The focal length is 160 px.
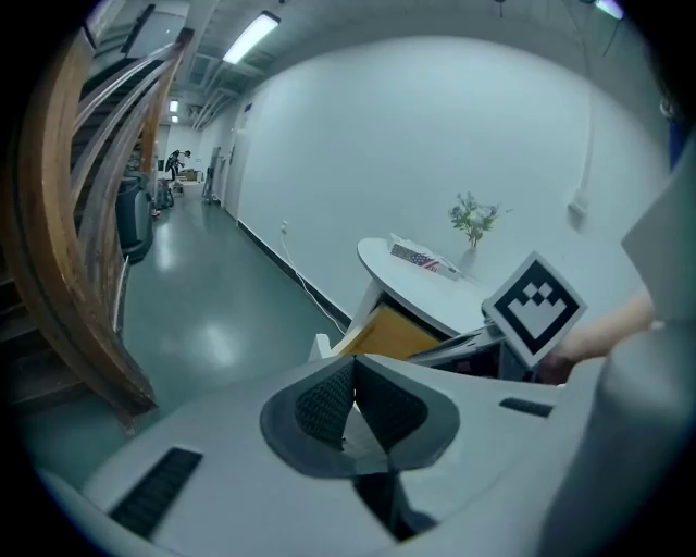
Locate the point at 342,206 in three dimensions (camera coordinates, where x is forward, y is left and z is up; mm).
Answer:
(996, 57, 450)

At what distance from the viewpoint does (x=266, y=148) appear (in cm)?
137.9

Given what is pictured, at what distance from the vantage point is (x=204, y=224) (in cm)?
170.2

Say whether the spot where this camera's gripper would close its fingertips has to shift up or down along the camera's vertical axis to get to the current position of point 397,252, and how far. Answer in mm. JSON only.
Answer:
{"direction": "up", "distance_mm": 125}

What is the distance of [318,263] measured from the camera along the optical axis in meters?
1.216

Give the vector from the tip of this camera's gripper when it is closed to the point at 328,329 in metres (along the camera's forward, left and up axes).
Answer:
(1.002, 0.161, -0.313)

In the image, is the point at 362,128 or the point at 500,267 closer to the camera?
the point at 500,267

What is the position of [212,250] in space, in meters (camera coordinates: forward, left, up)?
(1.350, 1.384, 0.261)

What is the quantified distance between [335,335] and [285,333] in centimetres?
33.2

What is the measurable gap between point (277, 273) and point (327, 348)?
140.0 cm

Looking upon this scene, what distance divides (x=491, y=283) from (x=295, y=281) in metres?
1.393

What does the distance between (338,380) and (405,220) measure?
2.754ft

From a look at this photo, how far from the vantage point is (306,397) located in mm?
60

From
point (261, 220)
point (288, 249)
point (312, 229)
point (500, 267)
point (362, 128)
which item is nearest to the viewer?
point (500, 267)

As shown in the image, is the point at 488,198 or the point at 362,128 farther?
the point at 362,128

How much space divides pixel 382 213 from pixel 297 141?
3.415 ft

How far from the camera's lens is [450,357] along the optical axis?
0.135m

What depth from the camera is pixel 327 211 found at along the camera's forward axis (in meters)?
1.069

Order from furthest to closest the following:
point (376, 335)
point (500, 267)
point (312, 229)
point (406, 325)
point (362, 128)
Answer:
point (312, 229)
point (362, 128)
point (500, 267)
point (376, 335)
point (406, 325)

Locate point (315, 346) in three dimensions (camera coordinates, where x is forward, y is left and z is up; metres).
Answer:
(0.215, 0.048, -0.097)

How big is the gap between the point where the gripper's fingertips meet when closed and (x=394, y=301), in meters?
0.363

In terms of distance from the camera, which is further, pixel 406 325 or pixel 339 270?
pixel 339 270

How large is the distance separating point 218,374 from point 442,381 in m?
0.949

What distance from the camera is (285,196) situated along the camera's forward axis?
1.305 m

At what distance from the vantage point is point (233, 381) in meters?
0.597

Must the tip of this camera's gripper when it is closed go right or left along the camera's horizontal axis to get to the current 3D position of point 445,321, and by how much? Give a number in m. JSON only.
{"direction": "right", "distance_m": 0.152}

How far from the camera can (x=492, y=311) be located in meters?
0.104
